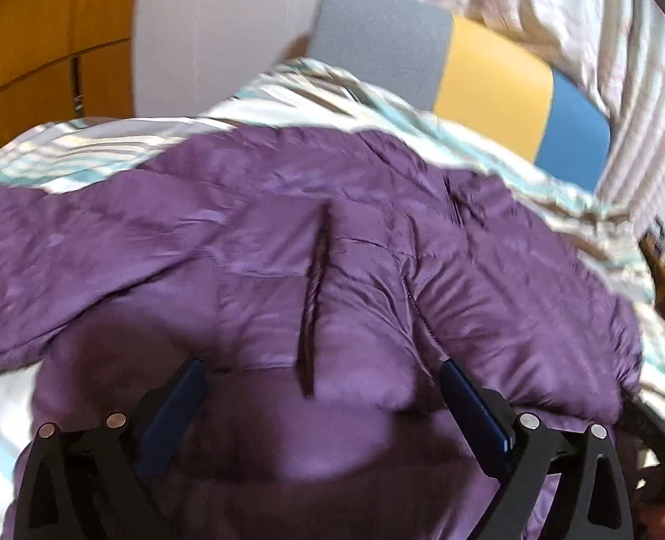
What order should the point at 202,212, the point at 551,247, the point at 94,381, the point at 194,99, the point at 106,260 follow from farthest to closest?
the point at 194,99
the point at 551,247
the point at 202,212
the point at 106,260
the point at 94,381

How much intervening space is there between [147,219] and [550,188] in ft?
3.229

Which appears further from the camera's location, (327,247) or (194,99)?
(194,99)

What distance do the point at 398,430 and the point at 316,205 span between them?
0.449 ft

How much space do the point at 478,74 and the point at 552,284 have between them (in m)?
0.723

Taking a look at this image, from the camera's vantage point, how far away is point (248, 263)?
143 mm

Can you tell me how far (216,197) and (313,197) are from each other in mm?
62

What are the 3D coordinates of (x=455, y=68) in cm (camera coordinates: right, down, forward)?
(34.1, -56.0, 60.0)

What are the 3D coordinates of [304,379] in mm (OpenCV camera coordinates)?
(-11, 44, 109)

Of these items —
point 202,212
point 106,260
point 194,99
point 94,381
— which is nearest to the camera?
point 94,381

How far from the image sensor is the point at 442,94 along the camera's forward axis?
2.128ft

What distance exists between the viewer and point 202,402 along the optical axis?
9.0cm

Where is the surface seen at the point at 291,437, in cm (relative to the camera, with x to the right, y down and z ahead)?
(-1.4, 6.0, 8.9)

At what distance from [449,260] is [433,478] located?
0.139m

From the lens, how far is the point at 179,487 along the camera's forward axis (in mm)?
66

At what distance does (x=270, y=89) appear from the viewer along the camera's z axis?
46.0 cm

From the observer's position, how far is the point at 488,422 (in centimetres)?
6.9

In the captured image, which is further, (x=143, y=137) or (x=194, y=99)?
(x=194, y=99)

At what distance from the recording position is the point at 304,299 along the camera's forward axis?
13.8cm

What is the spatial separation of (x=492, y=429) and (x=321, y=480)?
58mm

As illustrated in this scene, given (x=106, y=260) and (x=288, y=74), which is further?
(x=288, y=74)

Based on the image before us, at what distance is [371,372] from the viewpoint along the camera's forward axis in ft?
0.358

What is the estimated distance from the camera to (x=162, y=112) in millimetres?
1084
